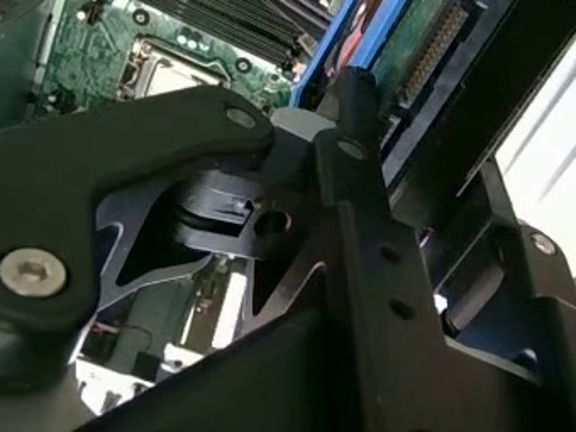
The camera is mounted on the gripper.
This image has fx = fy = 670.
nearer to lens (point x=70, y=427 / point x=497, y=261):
point x=70, y=427
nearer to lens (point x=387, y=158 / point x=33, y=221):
point x=33, y=221
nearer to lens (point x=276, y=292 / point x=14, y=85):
point x=276, y=292
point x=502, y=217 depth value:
12.5 cm
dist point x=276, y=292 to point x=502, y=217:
4.7 cm
